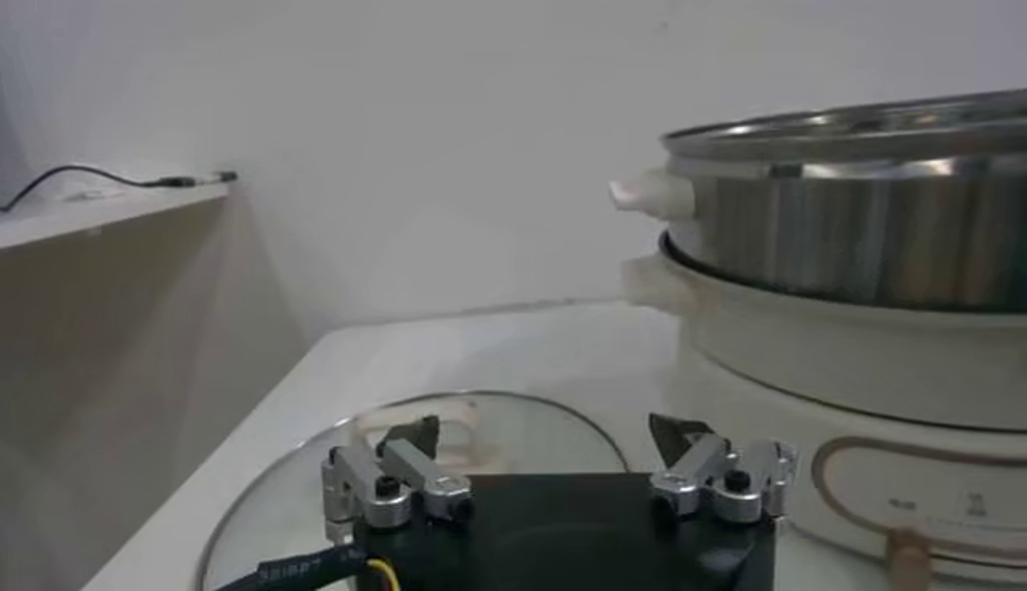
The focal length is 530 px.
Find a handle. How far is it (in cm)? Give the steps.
Position in the image: (658, 193)
Endpoints: (610, 195), (694, 195)
Apparent span = 694 − 610 = 84 px
Actual span ≈ 4.9 cm
Depth = focal length × actual span / apparent span = 530 × 4.9 / 84 = 30.9 cm
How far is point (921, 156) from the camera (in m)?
0.201
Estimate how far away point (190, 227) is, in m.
0.697
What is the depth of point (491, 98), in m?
0.631
